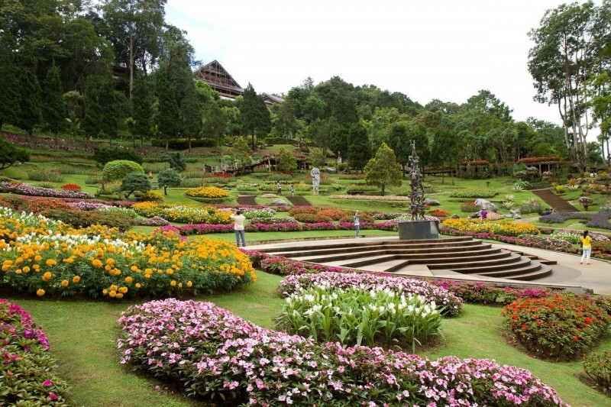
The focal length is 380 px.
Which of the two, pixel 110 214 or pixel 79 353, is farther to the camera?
pixel 110 214

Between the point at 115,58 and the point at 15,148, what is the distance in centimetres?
4708

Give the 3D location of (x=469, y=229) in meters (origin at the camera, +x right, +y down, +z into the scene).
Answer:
(9.73, 1.54, 22.72)

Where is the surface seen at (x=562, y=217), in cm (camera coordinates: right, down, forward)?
(1836, 98, 2734)

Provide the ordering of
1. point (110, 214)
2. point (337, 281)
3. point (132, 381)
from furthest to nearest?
point (110, 214), point (337, 281), point (132, 381)

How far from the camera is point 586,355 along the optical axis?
6.19 m

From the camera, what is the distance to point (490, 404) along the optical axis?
3875mm

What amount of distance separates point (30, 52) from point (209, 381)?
5596 cm

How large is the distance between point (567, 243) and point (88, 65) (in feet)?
216

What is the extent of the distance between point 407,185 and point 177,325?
150 ft

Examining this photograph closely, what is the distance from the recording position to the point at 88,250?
21.8ft

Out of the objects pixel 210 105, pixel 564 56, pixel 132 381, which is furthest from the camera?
pixel 210 105

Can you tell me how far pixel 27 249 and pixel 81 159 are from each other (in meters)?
40.1

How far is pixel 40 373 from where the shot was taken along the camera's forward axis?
337 centimetres

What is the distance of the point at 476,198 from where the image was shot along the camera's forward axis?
123 feet

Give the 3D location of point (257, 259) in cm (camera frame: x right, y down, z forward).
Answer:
(-138, 159, 1088)

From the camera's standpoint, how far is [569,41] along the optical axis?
45.3 metres

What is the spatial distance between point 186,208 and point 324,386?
792 inches

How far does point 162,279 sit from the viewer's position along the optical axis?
638 cm

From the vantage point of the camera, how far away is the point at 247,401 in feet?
12.1

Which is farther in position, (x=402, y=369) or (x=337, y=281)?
(x=337, y=281)

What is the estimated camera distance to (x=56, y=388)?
3.29m

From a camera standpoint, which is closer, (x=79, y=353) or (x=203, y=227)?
(x=79, y=353)
